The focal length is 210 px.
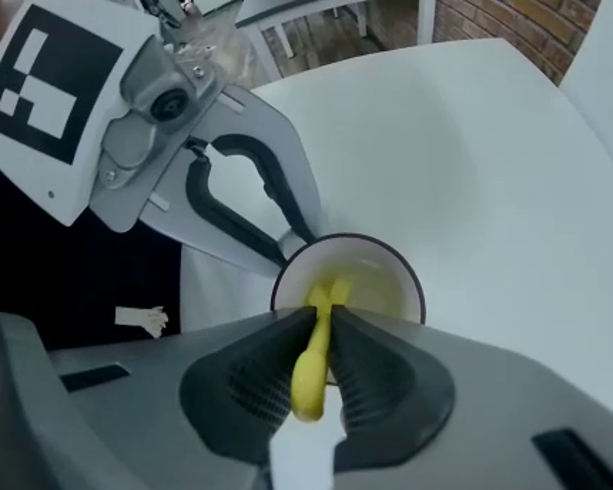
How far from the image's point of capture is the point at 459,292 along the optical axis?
17.4cm

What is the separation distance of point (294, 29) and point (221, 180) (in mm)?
2630

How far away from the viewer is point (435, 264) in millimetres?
186

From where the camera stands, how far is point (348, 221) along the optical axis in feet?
0.723

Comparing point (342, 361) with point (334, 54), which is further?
point (334, 54)

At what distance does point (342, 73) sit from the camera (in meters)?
0.268

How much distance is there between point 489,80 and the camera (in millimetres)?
193

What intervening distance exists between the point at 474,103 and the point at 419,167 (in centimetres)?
13.8

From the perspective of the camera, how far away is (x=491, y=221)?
0.570 ft

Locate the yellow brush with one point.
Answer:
[310, 372]

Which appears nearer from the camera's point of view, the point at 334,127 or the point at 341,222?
the point at 341,222

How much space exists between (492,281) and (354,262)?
145mm

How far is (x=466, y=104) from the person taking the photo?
0.656 feet

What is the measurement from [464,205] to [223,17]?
196.68 inches

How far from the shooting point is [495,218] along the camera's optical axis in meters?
0.172

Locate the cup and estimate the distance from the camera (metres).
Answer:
(351, 274), 0.148 metres

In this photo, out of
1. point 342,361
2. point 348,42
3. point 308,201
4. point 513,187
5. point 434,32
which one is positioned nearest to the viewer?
point 342,361

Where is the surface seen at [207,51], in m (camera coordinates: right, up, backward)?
(-1.455, 2.567, -2.110)

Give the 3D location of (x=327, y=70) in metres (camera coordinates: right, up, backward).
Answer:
(0.030, 0.283, -0.279)
